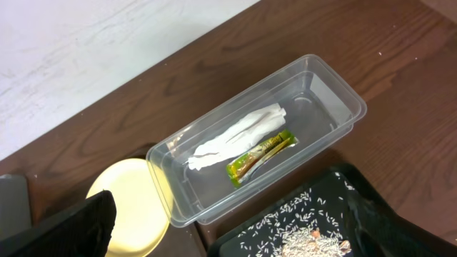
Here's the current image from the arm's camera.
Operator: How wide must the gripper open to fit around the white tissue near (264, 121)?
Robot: about 5.4 cm
